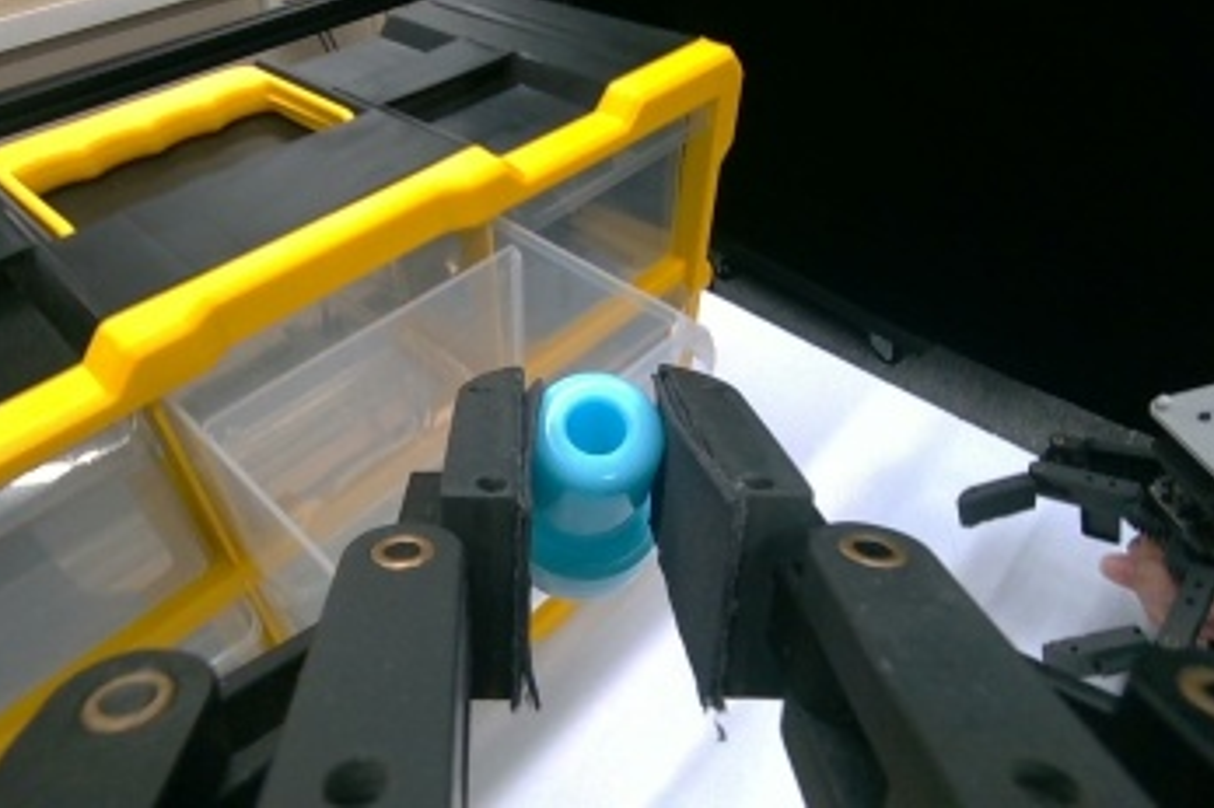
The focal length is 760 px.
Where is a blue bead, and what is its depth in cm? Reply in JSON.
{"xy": [600, 438], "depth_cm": 10.0}
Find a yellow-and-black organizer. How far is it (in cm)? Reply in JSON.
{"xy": [40, 327], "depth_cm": 19.8}
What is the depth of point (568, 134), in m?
0.267
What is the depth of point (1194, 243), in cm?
103.2
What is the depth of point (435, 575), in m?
0.068
